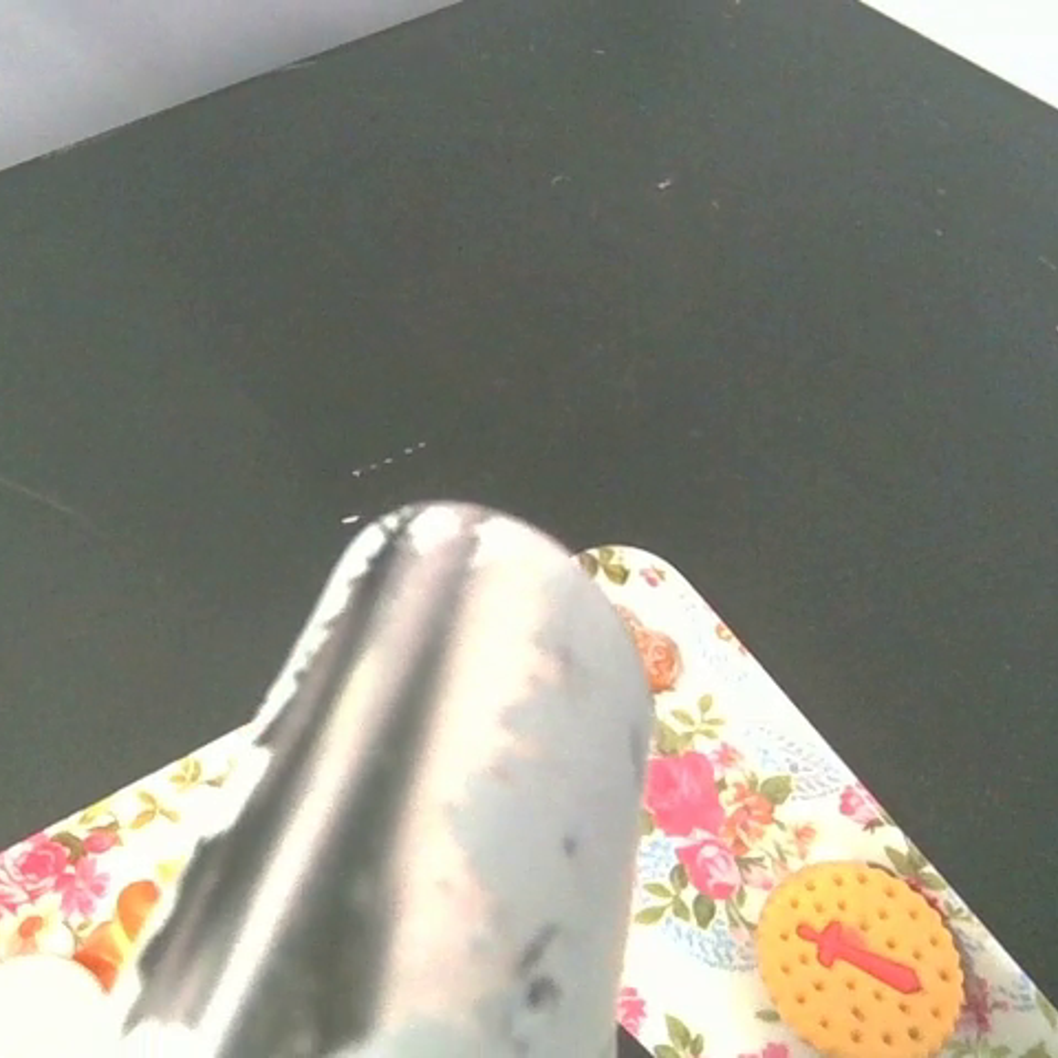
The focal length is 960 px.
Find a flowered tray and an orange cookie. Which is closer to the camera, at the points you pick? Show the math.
Flowered tray: pixel (754, 803), depth ≈ 26.9 cm
Orange cookie: pixel (858, 957), depth ≈ 23.2 cm
Depths: 23.2 < 26.9
Closer: orange cookie
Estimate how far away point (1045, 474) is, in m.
0.331
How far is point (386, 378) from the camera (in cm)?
37.5
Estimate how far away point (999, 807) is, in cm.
26.7
